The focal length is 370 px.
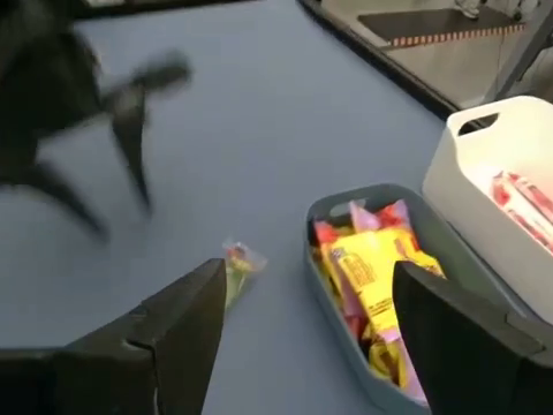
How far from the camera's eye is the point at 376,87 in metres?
0.506

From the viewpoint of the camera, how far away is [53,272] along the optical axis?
27.8 centimetres

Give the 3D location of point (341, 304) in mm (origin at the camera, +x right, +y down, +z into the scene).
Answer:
(44, 66, 254)

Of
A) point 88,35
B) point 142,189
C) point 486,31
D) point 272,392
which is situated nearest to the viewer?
point 272,392

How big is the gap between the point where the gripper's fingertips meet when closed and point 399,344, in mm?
144

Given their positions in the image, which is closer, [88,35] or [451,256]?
[451,256]

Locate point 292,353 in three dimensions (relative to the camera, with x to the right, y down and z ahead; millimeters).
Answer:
(11, 101, 259)

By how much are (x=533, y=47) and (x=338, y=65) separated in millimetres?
2093

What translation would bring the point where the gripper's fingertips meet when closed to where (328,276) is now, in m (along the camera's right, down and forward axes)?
(0.026, 0.030, 0.157)

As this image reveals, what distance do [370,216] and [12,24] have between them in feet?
0.838

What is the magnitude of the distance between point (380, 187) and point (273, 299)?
12.1 centimetres

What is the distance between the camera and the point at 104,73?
1.485 ft

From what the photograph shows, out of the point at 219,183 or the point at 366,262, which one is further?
the point at 219,183

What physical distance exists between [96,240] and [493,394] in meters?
0.298

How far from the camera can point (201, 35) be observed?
541 mm

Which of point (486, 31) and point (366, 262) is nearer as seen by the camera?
point (366, 262)

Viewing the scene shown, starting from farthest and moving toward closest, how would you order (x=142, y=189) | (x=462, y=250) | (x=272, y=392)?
(x=142, y=189)
(x=462, y=250)
(x=272, y=392)

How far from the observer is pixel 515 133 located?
389mm

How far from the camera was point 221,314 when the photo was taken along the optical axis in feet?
0.320

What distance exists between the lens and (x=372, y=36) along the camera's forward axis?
2.541 metres

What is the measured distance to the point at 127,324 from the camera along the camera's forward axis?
0.066m

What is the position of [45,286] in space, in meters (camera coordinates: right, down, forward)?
(-0.167, 0.057, 0.270)

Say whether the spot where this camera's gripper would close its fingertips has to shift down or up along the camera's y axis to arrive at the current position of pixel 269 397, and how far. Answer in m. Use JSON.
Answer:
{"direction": "down", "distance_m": 0.103}

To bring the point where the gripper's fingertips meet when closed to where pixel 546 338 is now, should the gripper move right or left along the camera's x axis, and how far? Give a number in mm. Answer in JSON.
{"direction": "right", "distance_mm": 35}

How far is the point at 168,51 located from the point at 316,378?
446 millimetres

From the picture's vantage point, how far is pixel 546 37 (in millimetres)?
2032

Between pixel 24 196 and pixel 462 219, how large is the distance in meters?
0.386
